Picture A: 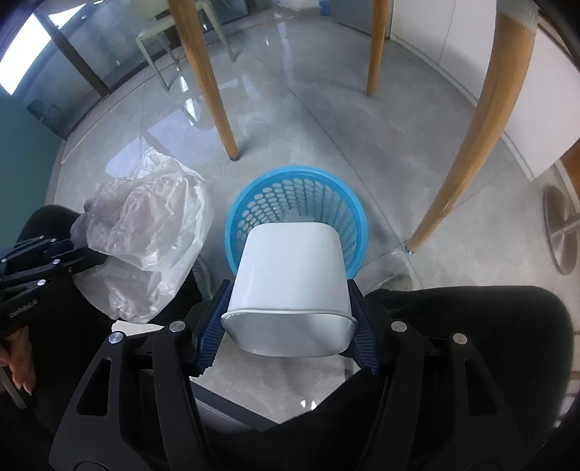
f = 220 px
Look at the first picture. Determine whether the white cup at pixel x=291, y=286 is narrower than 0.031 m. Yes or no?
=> no
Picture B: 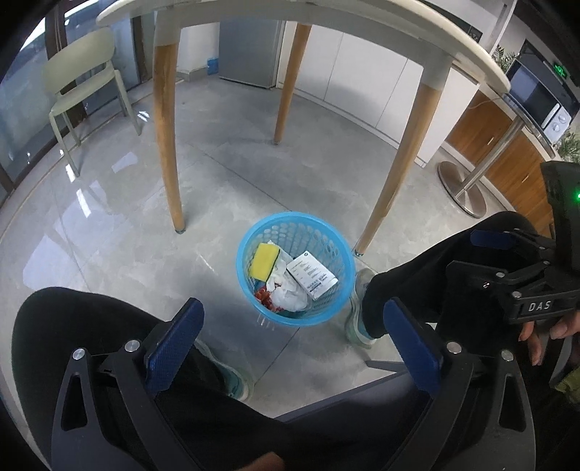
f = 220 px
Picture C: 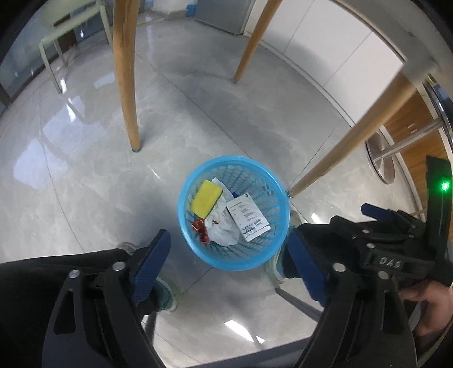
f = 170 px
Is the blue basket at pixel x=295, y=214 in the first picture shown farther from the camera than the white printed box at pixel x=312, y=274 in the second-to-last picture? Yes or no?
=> yes
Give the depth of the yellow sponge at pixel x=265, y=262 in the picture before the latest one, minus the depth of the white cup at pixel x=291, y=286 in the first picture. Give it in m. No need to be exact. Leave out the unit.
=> 0.39
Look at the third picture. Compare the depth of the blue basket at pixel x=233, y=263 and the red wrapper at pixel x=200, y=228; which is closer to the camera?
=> blue basket
